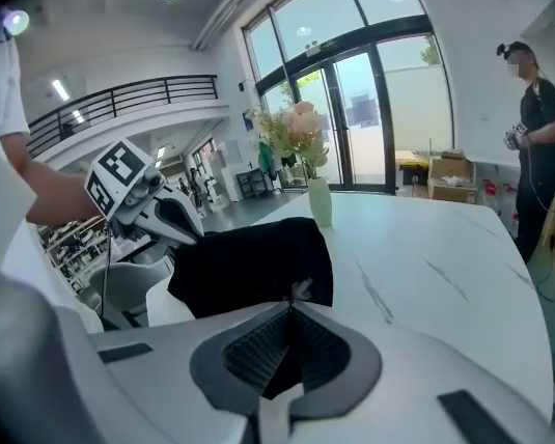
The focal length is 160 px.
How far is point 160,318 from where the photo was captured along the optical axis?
0.241m

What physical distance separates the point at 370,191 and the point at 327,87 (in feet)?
6.722

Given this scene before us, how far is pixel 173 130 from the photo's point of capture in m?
3.412

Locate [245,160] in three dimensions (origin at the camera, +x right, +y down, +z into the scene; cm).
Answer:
(-88.5, -166.5, 409.6)

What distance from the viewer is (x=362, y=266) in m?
0.245

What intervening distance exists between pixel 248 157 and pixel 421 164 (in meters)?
3.740

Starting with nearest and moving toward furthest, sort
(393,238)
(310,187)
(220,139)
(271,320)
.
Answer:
1. (271,320)
2. (393,238)
3. (310,187)
4. (220,139)

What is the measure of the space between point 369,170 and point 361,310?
291.7 centimetres

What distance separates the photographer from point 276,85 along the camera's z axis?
2.827 meters

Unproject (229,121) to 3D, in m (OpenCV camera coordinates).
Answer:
(-1.335, -2.708, 3.823)

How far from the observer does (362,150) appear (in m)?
2.374

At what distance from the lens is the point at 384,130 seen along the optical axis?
191.6 cm

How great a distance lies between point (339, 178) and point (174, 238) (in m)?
3.151

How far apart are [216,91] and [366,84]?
3765 millimetres

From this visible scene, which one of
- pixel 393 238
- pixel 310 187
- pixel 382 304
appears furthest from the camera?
pixel 310 187

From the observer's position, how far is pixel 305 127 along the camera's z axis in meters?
0.302

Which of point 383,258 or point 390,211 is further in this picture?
point 390,211

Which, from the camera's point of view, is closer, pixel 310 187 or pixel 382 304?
pixel 382 304

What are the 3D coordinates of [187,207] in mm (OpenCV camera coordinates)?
(-153, -24, 251)

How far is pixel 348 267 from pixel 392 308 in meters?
0.104

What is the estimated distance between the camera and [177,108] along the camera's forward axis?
2.813 meters

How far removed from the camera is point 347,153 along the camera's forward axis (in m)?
2.556

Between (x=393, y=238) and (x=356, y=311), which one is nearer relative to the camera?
(x=356, y=311)
